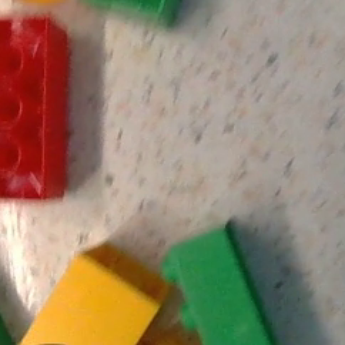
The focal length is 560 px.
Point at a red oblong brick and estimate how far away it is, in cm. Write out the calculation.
Position in the image: (13, 107)
Opposite edges: (10, 198), (15, 19)
Span in pixels = √((15 − 10)² + (198 − 19)²) = 179 px
True span ≈ 6.1 cm
Depth = focal length × true span / span in pixels = 560 × 6.1 / 179 = 19.1 cm
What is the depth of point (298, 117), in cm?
20.3
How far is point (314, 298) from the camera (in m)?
0.20
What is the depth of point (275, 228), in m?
0.20
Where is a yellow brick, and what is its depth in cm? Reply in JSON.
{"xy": [91, 322], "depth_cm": 17.5}
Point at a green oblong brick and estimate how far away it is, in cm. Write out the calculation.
Position in the image: (231, 325)
Opposite edges: (202, 344), (266, 319)
Span in pixels = √((266 − 202)² + (344 − 319)²) = 69 px
True span ≈ 2.1 cm
Depth = focal length × true span / span in pixels = 560 × 2.1 / 69 = 17.0 cm
